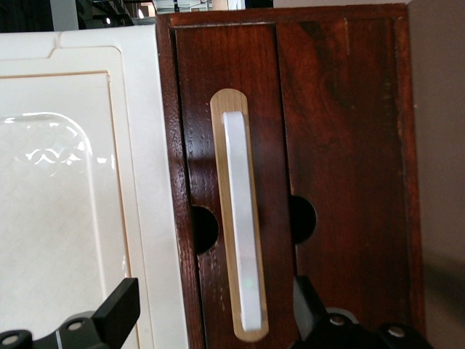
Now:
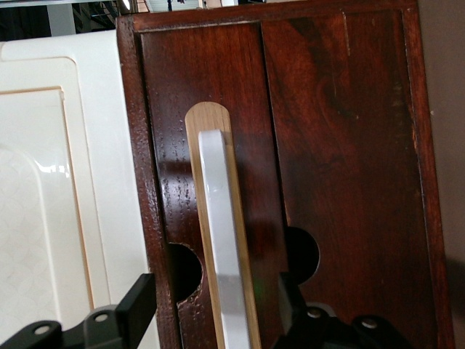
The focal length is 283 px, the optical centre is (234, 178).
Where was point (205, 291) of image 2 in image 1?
[221, 246]
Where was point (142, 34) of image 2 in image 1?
[176, 29]
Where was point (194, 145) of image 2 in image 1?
[217, 124]
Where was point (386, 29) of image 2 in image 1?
[380, 34]
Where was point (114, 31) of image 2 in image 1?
[153, 26]
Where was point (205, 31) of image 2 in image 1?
[230, 29]
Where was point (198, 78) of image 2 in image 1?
[222, 69]
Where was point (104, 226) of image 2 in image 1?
[139, 189]
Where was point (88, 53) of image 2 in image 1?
[131, 44]
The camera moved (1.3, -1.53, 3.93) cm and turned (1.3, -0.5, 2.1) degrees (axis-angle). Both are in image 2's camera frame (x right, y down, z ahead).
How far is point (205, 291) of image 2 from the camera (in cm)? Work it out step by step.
In image 1: (221, 246)
Lens distortion: small
Without the rotation = (221, 246) rotated by (-1.3, 0.5, -2.1) degrees = (226, 253)
Parallax in y = 253 - 291 = -38 px
Pixels from centre = 253 - 178 = 75 px
Depth = (focal length × move down - pixels from centre × move ahead) / parallax = (283 × (-1.53) - 75 × 3.93) / (-38) = (-432.99 - 294.75) / (-38) = -727.74 / (-38) = 19.2 cm
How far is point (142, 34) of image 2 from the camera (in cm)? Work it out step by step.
In image 1: (176, 29)
Lens distortion: small
Without the rotation = (176, 29) rotated by (-1.3, 0.5, -2.1) degrees = (174, 40)
Parallax in x = 174 - 142 = 32 px
Pixels from centre = 174 - 234 = -60 px
Depth = (focal length × move right - pixels from centre × move ahead) / parallax = (283 × 1.3 - (-60) × 3.93) / 32 = (367.9 - (-235.8)) / 32 = 603.7 / 32 = 18.9 cm
